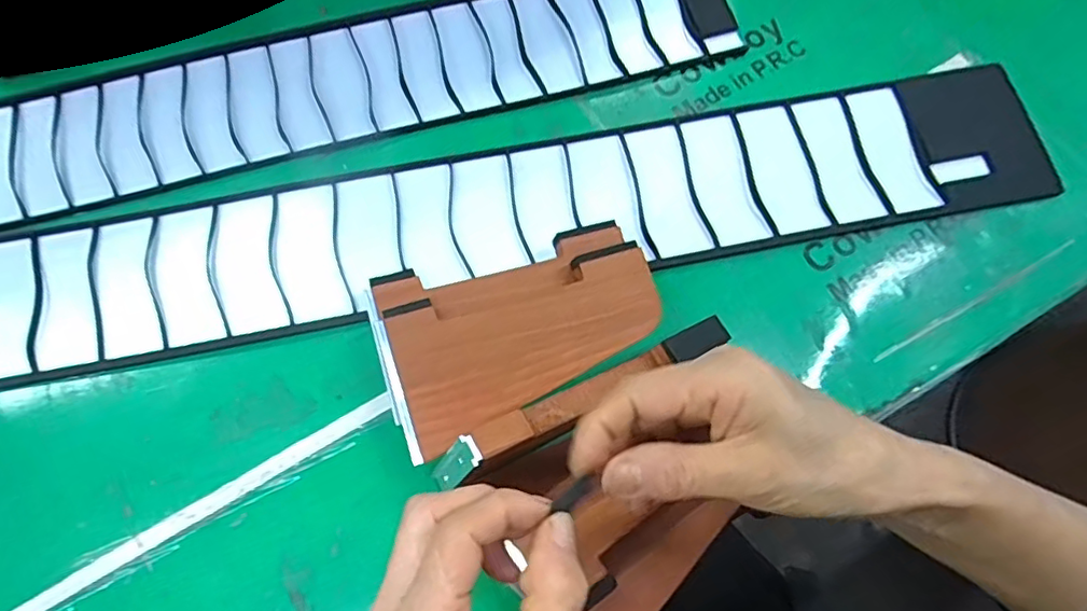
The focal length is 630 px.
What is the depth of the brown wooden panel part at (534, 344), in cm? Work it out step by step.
Edges: (385, 379), (663, 311)
Real span ≈ 16.1 cm
Span in the image = √((663 - 385)² + (379 - 311)²) = 286 px
Distance from the camera = focal length × real span / span in the image = 630 × 16.1 / 286 = 35.5 cm
